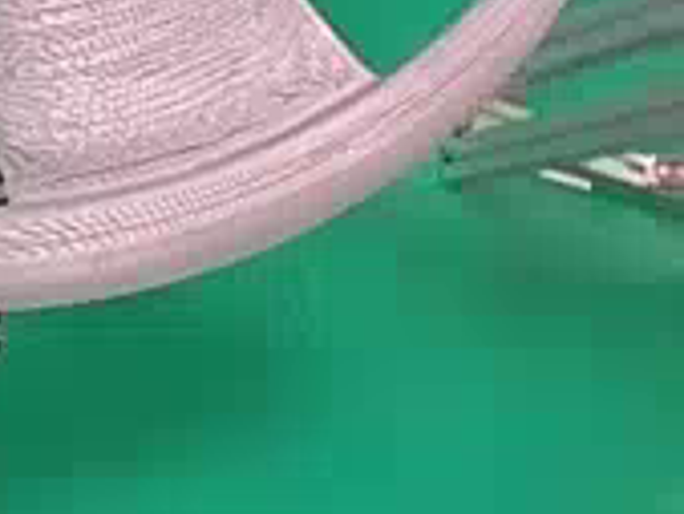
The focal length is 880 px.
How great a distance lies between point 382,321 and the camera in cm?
38.6

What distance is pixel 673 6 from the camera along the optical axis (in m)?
0.334

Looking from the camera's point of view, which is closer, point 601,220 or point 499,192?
point 499,192

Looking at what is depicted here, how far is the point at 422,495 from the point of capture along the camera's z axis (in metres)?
0.389

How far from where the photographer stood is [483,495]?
416 millimetres

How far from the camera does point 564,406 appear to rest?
1.524ft

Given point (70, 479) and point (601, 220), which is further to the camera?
point (601, 220)

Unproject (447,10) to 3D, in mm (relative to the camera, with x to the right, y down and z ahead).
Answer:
(53, -124, 439)

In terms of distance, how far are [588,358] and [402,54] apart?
0.654 feet

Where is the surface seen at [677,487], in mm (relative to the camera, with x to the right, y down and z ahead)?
(205, 141, 529)

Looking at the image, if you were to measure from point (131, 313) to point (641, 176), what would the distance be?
316 mm

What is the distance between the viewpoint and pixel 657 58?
57.8cm

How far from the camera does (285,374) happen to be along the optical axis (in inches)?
13.73

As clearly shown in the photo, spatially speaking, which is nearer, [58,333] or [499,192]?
[58,333]

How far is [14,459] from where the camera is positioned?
0.907 feet

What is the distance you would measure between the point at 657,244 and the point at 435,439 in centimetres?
23.1

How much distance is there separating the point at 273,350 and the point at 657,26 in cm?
19.7
